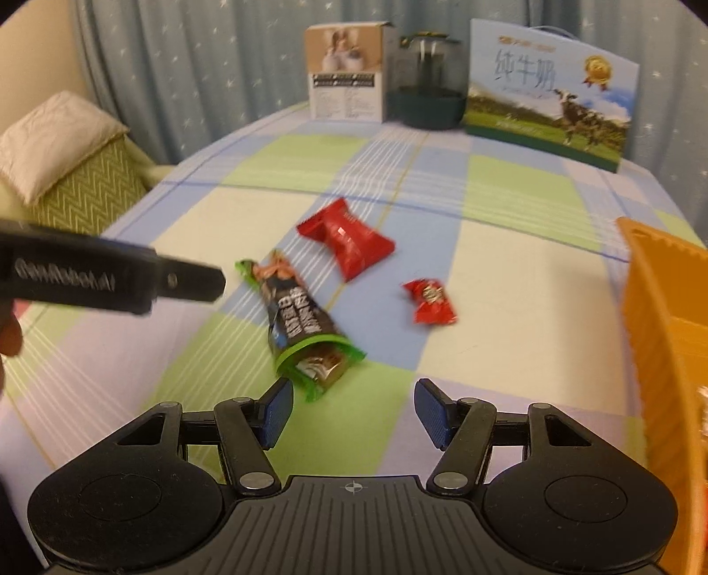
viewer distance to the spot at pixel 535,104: 37.7 cm
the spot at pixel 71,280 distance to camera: 7.5 cm
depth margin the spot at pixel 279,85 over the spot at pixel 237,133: 20.1 cm
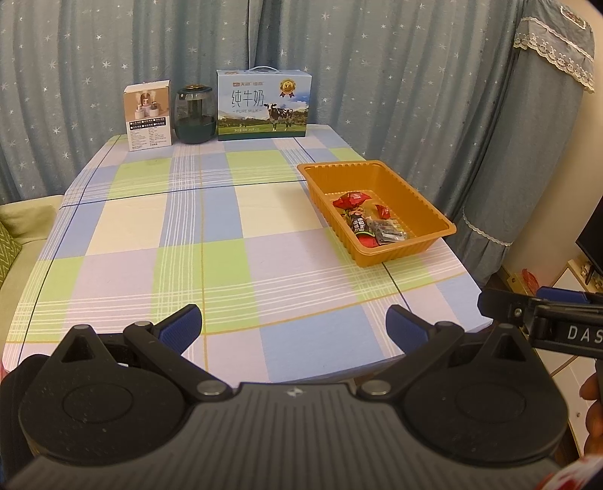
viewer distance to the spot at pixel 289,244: 47.5 cm
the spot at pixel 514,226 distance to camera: 113.1 cm
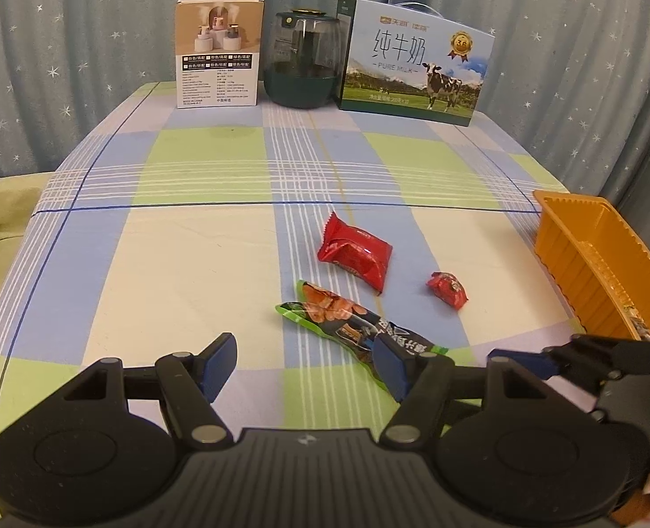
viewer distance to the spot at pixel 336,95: 52.2 cm
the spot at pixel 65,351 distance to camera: 18.0 cm
